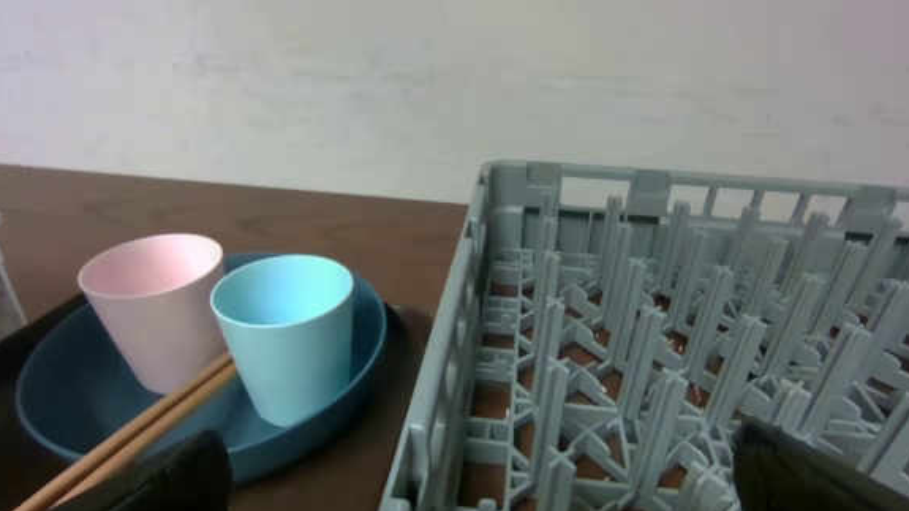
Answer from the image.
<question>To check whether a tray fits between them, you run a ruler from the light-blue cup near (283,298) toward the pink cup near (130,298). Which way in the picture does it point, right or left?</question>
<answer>Left</answer>
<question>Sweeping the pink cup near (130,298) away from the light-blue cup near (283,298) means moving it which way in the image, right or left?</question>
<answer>Left</answer>
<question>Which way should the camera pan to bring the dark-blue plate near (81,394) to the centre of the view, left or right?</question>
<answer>Left</answer>
